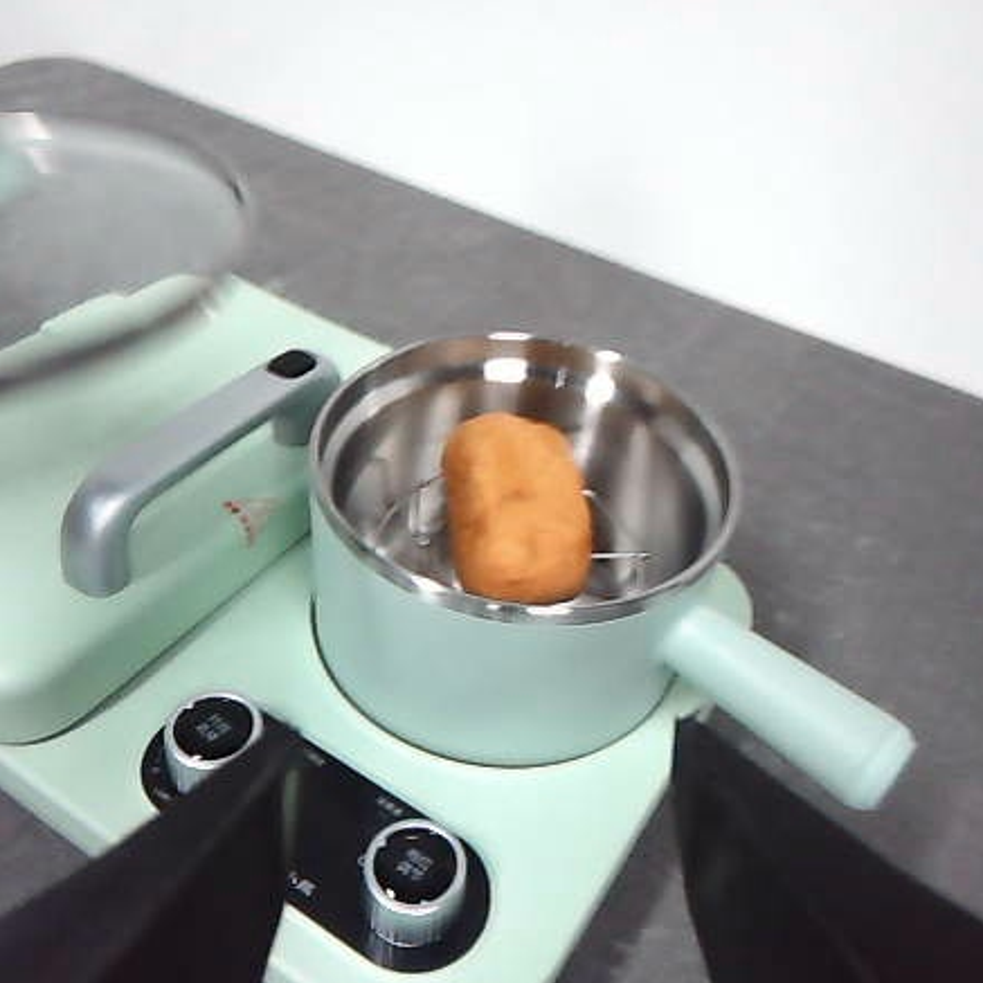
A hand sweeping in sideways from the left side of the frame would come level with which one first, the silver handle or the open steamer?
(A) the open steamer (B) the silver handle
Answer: B
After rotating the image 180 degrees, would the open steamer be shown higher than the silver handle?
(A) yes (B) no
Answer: A
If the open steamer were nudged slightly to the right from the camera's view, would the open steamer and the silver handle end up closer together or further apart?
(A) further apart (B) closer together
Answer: A
